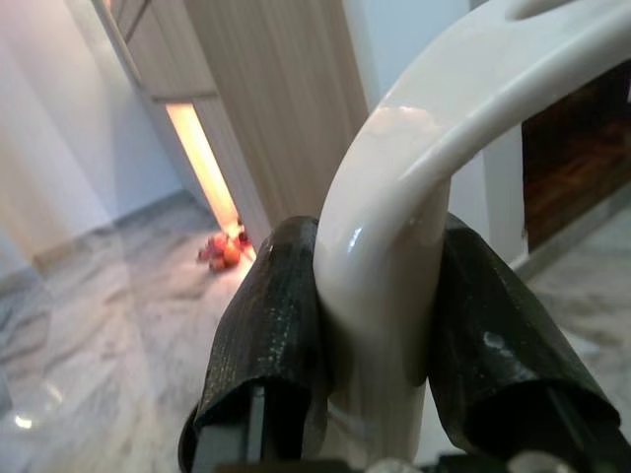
1. Which one's further back, the point at [304, 19] or the point at [357, 447]?
[a] the point at [357, 447]
[b] the point at [304, 19]
b
2. The point at [356, 74] and the point at [308, 280]: distance?
[a] 1035.3 cm
[b] 511.8 cm
[c] 125.1 cm
[d] 253.0 cm
c
3. Depth reading at the point at [232, 24]?
[a] 101.5 cm
[b] 158.1 cm
a
4. Quick one: depth of the point at [308, 280]?
[a] 6.7 cm
[b] 9.6 cm
[c] 4.7 cm
a
5. how far between the point at [304, 19] and the point at [357, 447]
[a] 541.6 cm
[b] 253.2 cm
[c] 118.3 cm
c
6. Tell me the distance between the camera and the point at [228, 115].
[a] 37.5 cm
[b] 76.0 cm
[c] 108.1 cm
[d] 53.4 cm
c
